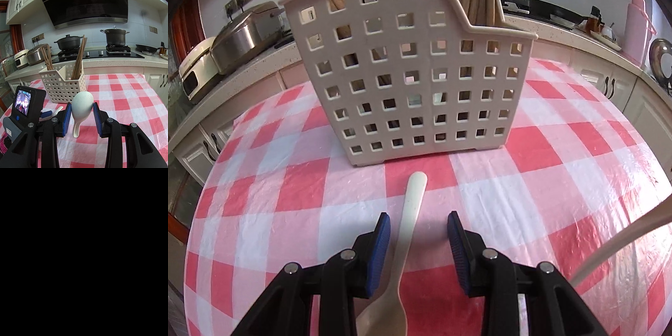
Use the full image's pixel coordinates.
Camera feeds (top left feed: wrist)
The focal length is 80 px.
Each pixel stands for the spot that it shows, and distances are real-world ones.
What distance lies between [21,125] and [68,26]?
1.102 m

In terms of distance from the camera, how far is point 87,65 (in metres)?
0.478

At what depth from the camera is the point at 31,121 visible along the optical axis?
0.347 feet

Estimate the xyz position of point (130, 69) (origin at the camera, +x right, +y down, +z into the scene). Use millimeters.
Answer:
(308, -95, 455)

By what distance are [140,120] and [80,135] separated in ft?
0.618

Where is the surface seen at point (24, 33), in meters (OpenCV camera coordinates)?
(-1.049, -0.903, 0.887)

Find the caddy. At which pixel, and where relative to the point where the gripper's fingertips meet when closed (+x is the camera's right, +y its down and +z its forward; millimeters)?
[63, 85], offset (-65, -35, 129)

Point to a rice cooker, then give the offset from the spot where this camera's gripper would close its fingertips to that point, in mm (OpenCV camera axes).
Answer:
(37,55), offset (-508, -353, 599)

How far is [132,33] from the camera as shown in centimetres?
75.8

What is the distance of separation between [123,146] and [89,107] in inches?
5.94

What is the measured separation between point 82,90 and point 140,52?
80.1 centimetres

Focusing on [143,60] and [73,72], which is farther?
[143,60]

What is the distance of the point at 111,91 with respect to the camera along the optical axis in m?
0.337

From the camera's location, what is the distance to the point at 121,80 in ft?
1.342

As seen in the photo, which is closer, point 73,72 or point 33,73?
point 73,72

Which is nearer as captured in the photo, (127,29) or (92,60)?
(92,60)

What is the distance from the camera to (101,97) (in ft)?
1.040

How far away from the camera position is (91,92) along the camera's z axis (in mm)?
357

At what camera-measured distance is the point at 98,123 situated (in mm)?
80

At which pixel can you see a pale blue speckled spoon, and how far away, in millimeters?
(81, 105), 116 millimeters
